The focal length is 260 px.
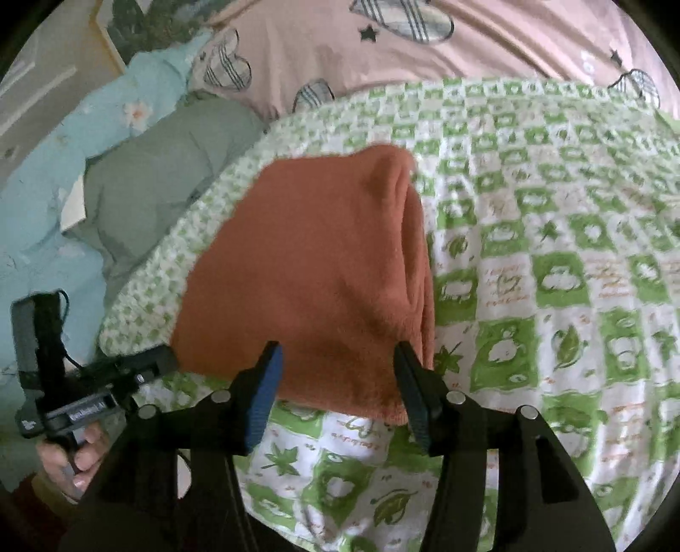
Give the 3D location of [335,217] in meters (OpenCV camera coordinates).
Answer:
(-0.001, -0.053, 0.211)

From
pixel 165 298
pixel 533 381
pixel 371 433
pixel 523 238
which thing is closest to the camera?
pixel 533 381

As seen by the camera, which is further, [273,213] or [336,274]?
[273,213]

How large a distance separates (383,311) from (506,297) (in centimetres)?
8.1

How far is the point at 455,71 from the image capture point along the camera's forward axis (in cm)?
35.8

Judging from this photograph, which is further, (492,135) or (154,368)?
(492,135)

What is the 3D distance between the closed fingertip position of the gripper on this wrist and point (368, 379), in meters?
0.023

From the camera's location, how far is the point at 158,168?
452mm

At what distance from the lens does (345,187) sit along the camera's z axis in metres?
0.232

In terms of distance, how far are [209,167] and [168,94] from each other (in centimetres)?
34.2

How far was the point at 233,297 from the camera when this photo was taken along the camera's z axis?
20.8 cm

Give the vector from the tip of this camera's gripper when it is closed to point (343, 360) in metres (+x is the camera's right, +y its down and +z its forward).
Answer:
(0.003, 0.008, 0.017)

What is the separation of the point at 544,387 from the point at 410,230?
138 millimetres

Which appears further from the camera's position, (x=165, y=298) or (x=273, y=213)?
(x=165, y=298)

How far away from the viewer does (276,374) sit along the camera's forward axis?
0.343 ft

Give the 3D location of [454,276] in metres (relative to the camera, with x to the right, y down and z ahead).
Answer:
(0.086, -0.005, 0.180)

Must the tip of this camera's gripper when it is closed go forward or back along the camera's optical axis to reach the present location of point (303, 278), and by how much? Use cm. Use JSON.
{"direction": "forward", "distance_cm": 5.9}

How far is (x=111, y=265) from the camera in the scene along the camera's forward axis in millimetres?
423

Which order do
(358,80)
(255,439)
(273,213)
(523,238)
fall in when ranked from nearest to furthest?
(255,439) < (523,238) < (273,213) < (358,80)

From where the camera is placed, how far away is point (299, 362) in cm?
15.6

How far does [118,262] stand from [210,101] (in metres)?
0.506

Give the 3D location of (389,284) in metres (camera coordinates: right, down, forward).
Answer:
(0.032, 0.001, 0.159)

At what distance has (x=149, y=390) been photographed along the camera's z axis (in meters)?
0.225

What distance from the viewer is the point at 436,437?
0.211ft

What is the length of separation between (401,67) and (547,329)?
55.2 cm

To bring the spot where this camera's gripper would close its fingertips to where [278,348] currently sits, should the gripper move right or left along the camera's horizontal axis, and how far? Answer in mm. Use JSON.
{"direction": "left", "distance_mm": 27}

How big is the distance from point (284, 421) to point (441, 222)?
0.207 metres
